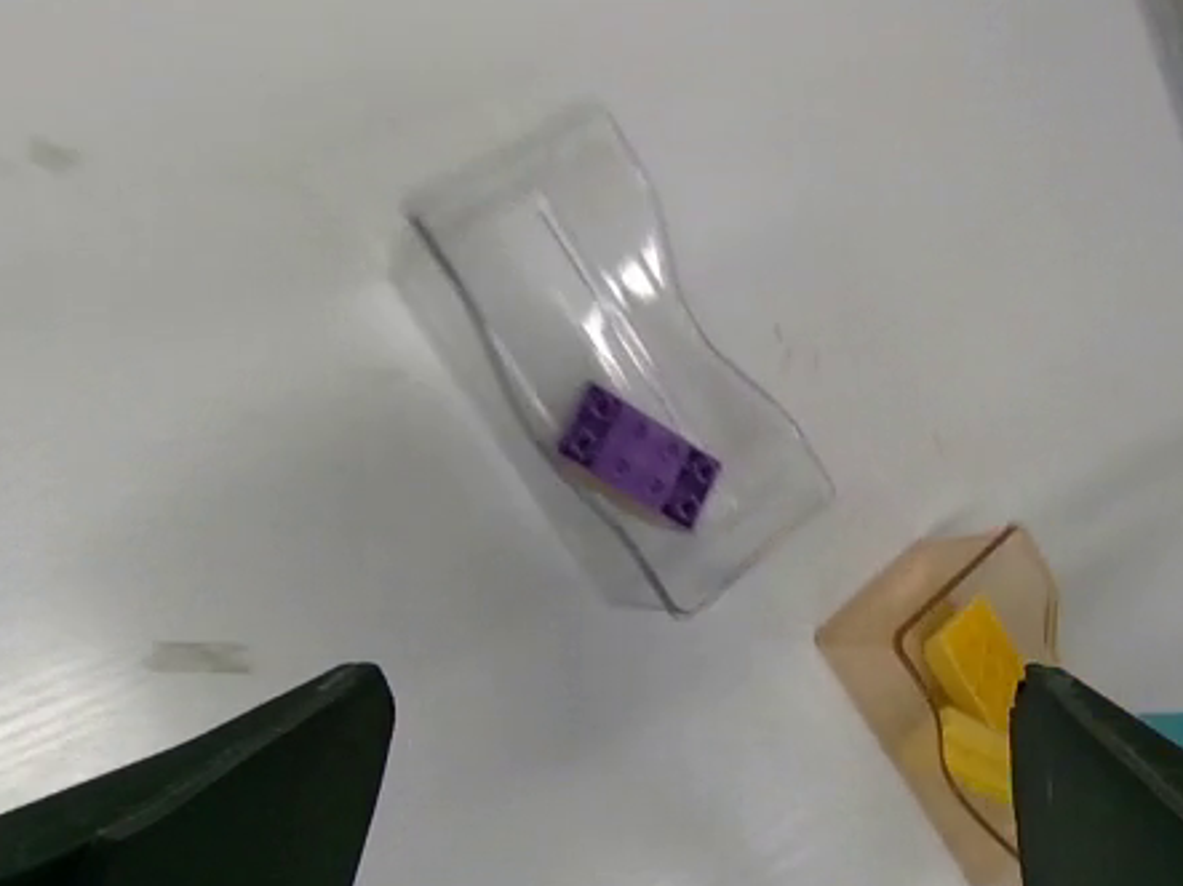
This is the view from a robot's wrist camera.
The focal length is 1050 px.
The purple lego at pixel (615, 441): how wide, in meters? 0.028 meters
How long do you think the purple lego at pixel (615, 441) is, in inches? 2.2 inches
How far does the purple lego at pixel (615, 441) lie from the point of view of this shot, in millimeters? 376 millimeters
